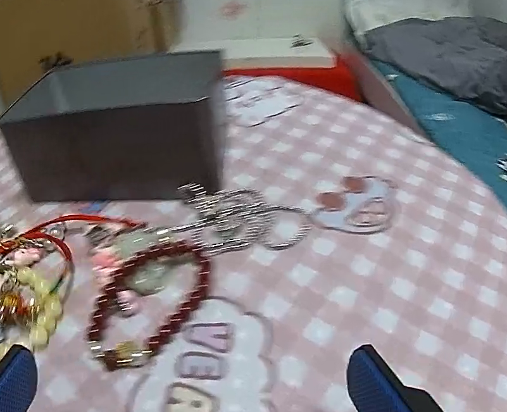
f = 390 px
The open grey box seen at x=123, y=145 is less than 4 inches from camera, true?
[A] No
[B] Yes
A
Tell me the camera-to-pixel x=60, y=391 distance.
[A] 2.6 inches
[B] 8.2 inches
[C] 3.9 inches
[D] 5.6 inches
D
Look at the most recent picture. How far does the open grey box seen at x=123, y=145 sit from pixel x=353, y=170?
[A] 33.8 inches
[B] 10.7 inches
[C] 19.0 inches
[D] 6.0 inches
D
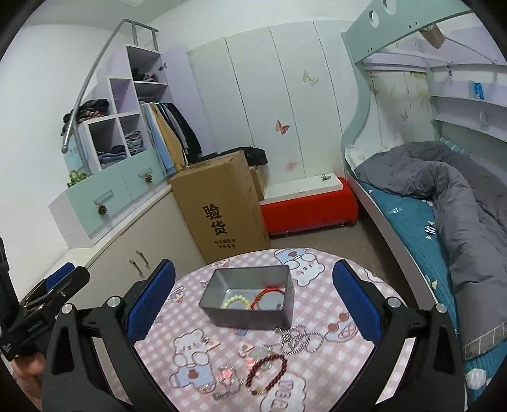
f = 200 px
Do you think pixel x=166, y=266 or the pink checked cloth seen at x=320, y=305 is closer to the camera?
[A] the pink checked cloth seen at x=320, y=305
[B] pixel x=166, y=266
B
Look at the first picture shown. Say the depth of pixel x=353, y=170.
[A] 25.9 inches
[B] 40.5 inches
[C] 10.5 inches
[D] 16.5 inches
C
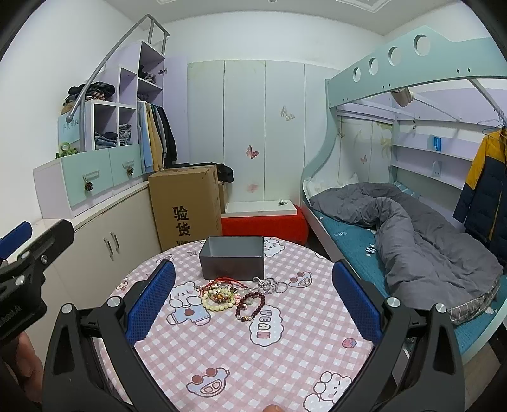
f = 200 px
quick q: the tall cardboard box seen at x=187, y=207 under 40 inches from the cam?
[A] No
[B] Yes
A
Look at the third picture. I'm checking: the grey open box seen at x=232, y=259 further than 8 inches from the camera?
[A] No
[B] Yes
B
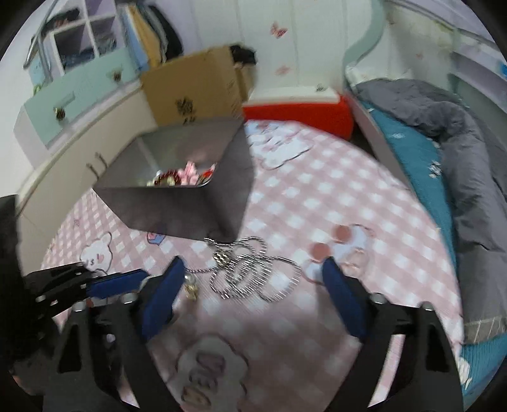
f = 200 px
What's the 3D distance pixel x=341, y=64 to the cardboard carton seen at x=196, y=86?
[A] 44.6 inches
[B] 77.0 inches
A
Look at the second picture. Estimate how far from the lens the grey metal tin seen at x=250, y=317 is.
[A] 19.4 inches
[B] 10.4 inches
B
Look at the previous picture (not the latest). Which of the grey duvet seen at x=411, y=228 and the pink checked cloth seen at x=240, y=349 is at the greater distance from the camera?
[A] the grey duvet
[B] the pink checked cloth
A
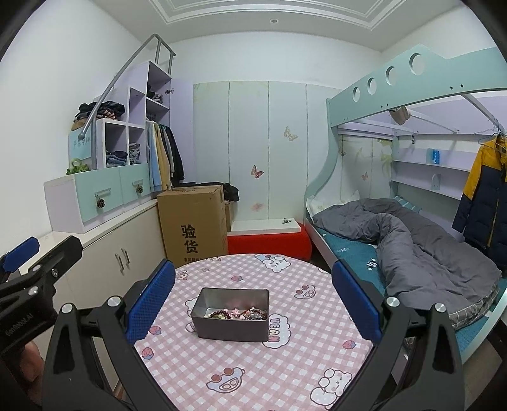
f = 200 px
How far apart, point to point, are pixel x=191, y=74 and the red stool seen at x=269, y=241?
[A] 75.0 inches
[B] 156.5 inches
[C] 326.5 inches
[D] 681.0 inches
A
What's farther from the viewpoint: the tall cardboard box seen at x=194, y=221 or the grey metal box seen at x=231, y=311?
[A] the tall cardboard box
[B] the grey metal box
A
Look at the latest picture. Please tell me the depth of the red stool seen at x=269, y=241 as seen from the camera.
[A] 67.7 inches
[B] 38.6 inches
A
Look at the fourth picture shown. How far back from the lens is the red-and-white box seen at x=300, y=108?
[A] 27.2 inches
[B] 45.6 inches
B
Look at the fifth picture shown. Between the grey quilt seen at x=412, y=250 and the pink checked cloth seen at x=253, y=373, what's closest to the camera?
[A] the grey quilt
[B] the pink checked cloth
B
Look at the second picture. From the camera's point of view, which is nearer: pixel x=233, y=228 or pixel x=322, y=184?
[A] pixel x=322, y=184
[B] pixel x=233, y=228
B
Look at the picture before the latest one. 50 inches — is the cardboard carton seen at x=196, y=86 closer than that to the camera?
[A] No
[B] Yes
B
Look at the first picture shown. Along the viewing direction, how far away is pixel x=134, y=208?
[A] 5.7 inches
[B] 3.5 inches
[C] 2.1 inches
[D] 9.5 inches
D
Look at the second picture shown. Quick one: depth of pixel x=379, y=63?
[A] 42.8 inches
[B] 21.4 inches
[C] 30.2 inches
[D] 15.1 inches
A
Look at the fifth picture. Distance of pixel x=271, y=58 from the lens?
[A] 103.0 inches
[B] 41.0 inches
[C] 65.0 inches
C
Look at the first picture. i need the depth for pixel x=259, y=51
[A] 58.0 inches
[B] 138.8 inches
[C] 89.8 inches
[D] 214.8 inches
A
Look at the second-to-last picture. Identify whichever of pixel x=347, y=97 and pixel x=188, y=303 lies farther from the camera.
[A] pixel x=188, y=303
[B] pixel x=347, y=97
B
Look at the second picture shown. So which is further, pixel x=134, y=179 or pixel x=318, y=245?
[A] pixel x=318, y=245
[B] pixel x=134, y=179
A
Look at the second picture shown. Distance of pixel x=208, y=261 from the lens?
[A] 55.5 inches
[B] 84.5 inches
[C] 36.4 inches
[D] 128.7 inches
A
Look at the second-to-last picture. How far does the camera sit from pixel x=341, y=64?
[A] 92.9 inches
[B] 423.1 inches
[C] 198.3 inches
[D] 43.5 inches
D
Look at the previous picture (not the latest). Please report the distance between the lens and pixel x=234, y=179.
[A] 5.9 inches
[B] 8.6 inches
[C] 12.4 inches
A
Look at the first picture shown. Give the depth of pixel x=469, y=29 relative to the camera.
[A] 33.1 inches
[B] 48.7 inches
B
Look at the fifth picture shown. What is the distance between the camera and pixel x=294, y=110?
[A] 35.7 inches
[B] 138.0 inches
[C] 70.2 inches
C
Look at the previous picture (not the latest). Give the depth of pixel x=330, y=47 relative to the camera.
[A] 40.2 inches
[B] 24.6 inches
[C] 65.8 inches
A
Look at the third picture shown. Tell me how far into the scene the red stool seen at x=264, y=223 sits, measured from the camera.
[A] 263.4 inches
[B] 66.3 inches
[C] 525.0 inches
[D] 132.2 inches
B
